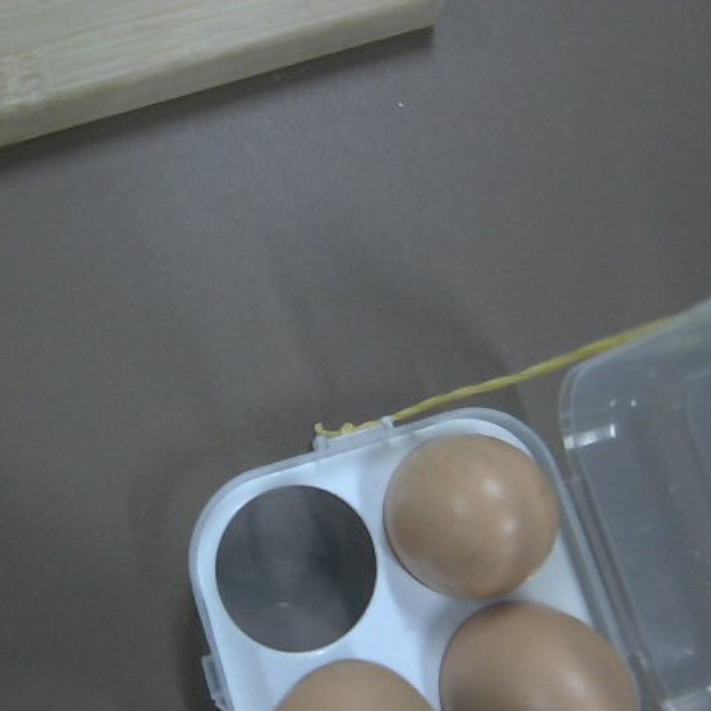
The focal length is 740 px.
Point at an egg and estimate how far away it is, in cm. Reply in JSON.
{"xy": [536, 689], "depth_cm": 16.9}
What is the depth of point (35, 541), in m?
0.213
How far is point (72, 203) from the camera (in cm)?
23.5
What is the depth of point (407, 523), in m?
0.186
